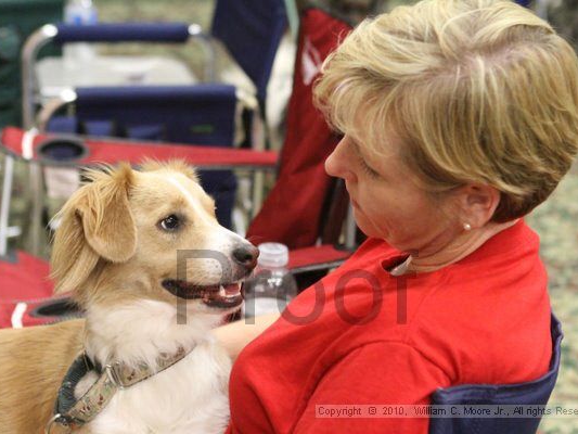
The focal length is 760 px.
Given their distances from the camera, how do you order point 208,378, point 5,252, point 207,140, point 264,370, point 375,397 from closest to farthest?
1. point 375,397
2. point 264,370
3. point 208,378
4. point 5,252
5. point 207,140

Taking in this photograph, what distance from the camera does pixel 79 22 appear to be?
297 cm

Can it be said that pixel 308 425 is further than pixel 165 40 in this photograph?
No

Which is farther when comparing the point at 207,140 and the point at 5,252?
the point at 207,140

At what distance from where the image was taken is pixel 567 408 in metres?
2.06

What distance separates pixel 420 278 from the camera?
0.94 meters

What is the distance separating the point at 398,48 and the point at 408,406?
15.9 inches

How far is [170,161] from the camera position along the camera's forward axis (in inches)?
60.7

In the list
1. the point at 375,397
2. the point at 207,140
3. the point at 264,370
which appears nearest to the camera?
the point at 375,397

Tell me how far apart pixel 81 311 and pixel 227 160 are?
75cm

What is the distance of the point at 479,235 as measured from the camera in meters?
0.96

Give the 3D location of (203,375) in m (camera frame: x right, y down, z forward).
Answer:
(-0.15, 0.27, 1.30)

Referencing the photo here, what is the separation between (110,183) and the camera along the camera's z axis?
4.26 feet

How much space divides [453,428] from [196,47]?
4.12 meters

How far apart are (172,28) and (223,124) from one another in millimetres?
443

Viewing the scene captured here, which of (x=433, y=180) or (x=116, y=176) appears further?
(x=116, y=176)

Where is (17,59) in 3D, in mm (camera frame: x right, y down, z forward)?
(-973, -566, 2728)

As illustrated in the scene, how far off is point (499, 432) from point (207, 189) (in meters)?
1.36

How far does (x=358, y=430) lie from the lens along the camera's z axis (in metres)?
0.87

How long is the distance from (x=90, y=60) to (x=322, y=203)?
153cm

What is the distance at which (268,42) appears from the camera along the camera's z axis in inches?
88.7

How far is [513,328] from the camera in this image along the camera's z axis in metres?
0.89

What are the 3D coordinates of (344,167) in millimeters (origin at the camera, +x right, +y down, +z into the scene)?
(71, -63, 972)
